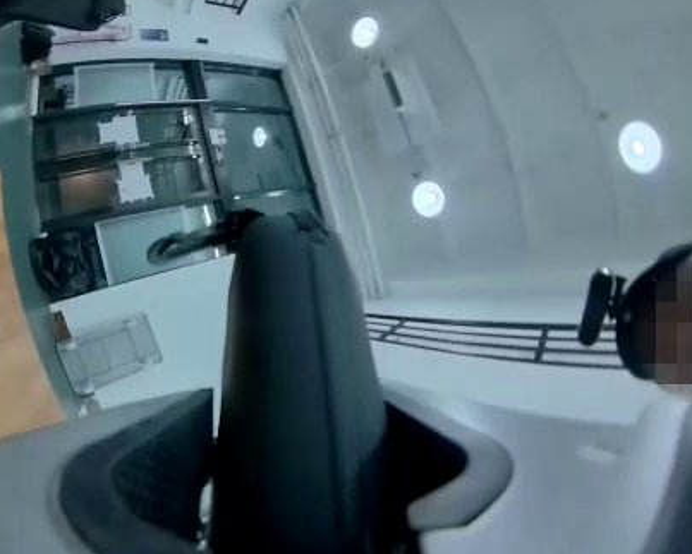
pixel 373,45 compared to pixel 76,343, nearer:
Pixel 76,343.
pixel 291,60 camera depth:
382 centimetres.
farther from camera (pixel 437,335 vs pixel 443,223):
Pixel 443,223.
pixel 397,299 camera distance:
432 centimetres.
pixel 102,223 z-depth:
219 centimetres.
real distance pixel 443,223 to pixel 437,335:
215 centimetres.
